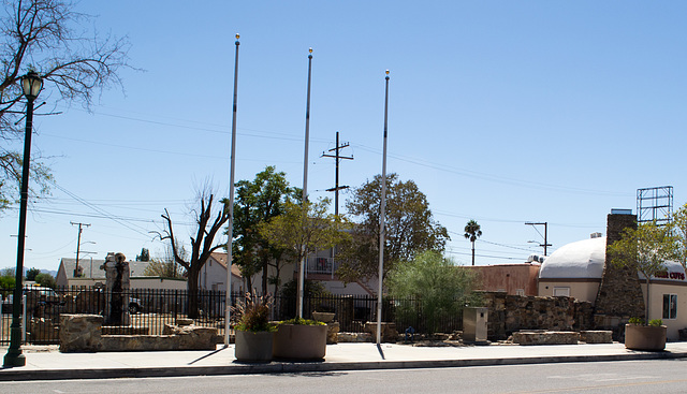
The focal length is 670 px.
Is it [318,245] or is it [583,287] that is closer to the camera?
[318,245]

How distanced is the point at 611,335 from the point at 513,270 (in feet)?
30.2

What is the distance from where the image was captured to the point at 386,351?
61.6 feet

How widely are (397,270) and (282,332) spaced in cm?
1334

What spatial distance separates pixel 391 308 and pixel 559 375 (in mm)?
10534

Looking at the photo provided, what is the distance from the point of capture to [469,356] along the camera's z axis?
1823 centimetres

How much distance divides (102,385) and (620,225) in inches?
1082

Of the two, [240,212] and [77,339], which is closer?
[77,339]

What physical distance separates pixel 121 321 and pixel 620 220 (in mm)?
23242

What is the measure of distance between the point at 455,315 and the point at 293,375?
11977mm

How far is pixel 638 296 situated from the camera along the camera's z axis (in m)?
31.8

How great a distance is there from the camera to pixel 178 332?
1781 centimetres

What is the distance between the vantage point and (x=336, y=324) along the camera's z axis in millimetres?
20578

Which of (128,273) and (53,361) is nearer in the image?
(53,361)

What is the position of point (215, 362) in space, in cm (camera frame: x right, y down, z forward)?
(-275, 354, 1434)

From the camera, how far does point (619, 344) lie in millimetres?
27000

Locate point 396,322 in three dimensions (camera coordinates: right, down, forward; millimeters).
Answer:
(1933, 4570, 24344)

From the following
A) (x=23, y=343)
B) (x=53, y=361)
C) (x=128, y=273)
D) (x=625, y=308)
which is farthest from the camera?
(x=625, y=308)

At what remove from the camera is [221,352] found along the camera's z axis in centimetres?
1648

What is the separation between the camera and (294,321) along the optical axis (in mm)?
15523

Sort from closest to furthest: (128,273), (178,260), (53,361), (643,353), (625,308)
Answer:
1. (53,361)
2. (643,353)
3. (128,273)
4. (625,308)
5. (178,260)

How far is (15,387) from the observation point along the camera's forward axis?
35.7 ft

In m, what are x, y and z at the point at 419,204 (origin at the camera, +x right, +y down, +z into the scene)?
(4.04, 0.40, 35.75)
